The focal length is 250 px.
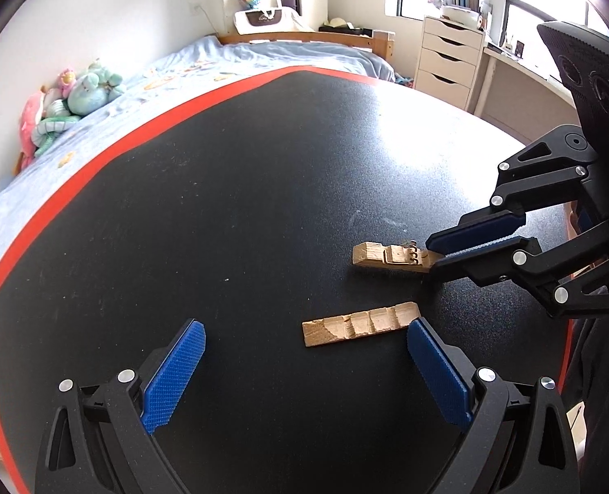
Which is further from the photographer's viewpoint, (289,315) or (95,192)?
(95,192)

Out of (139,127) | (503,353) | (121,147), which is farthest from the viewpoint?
(139,127)

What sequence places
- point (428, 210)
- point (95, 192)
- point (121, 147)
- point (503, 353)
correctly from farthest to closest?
1. point (121, 147)
2. point (95, 192)
3. point (428, 210)
4. point (503, 353)

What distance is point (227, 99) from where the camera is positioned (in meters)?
0.298

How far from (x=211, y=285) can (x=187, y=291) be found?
0.015 meters

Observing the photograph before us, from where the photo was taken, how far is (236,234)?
150 mm

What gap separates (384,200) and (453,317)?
89mm

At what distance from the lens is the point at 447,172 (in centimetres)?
18.7

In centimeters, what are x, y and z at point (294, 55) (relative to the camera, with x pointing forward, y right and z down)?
(74.8, -4.1, -72.5)

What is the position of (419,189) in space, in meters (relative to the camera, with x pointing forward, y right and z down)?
(0.172, 0.086, -0.044)

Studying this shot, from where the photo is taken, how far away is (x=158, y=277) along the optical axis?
13.3 centimetres

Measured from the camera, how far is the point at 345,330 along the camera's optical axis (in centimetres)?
11.0

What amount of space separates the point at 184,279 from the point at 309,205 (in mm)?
91

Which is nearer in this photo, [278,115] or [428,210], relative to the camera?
[428,210]

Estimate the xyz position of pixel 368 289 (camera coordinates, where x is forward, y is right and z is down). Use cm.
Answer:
(12.6, 3.3, 2.2)

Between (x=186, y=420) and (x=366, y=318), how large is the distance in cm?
10.0

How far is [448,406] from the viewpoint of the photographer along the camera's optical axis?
0.204ft

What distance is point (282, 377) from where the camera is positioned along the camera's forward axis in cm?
10.1

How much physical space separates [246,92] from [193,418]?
1.231ft

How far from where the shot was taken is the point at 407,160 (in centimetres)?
19.5

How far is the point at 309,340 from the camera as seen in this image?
0.358 feet

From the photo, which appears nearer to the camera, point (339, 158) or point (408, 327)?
point (408, 327)

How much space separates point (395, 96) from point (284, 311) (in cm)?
33.3
